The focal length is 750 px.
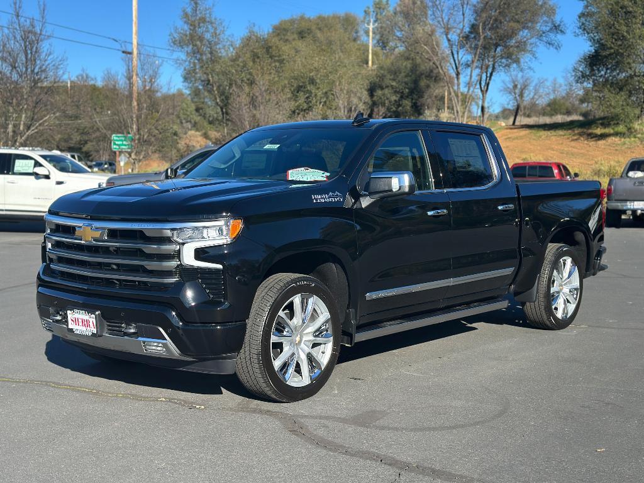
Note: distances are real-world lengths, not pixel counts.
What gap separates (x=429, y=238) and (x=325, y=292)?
1.24 meters

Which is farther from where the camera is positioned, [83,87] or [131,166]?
[83,87]

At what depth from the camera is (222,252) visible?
4.68 metres

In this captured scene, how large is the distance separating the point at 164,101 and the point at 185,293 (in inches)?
1337

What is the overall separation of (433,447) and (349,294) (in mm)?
1514

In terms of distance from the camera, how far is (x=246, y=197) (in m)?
4.93

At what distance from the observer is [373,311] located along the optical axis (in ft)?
19.0

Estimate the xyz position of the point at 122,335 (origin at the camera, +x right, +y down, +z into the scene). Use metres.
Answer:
(-1.30, 0.61, 4.87)

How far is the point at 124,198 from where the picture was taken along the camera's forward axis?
5.08 metres

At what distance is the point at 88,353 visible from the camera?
5703 mm

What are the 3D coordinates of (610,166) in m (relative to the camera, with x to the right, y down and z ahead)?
(13.35, -3.45, 34.56)

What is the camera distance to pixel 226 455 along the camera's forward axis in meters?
4.20

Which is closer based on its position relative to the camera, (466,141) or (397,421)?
(397,421)

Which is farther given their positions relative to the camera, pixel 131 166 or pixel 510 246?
pixel 131 166

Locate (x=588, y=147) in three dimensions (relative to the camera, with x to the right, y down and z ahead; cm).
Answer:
(1485, -523, 4153)

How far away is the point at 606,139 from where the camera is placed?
139 feet

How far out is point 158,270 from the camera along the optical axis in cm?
473

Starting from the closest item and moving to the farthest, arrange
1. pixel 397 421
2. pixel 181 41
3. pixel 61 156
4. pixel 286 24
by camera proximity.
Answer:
pixel 397 421
pixel 61 156
pixel 181 41
pixel 286 24

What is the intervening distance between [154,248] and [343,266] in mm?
1443

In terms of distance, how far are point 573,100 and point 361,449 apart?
70059mm

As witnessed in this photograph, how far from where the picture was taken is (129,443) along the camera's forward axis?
438 cm

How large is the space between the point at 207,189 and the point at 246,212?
56 cm

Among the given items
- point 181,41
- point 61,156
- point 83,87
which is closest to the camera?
point 61,156
